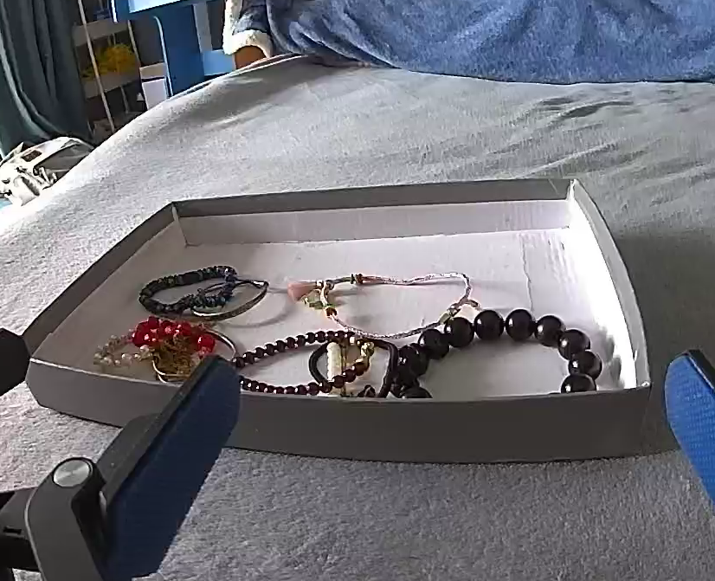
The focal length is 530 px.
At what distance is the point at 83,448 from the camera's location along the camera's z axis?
225 millimetres

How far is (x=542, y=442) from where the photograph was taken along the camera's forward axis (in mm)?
177

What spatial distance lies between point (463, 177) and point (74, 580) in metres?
0.439

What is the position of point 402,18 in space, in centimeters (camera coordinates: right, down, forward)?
(7.6, -52.4, 93.6)

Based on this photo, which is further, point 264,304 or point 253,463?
point 264,304

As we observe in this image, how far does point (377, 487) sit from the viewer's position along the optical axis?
0.191 meters

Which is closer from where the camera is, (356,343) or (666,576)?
(666,576)

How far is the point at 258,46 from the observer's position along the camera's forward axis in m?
1.015

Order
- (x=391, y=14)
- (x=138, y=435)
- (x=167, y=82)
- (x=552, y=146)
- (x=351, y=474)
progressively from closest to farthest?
(x=138, y=435)
(x=351, y=474)
(x=552, y=146)
(x=391, y=14)
(x=167, y=82)

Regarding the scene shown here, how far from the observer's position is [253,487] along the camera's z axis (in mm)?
200

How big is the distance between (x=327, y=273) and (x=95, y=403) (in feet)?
0.536

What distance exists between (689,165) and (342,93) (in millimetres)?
575

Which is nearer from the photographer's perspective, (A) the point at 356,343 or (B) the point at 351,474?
(B) the point at 351,474

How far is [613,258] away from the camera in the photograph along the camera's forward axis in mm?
234

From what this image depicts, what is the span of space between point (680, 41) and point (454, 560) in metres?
0.897

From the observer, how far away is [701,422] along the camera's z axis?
0.086m

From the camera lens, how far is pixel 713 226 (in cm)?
30.7

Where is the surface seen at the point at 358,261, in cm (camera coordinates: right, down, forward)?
(0.1, -1.9, 33.9)

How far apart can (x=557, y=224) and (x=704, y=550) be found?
23.3 cm

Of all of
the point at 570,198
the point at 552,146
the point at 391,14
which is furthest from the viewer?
the point at 391,14

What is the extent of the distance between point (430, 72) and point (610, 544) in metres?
0.918

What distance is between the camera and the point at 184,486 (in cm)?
9.0

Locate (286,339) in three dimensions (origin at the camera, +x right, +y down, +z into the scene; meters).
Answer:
(-0.037, 0.026, 0.273)
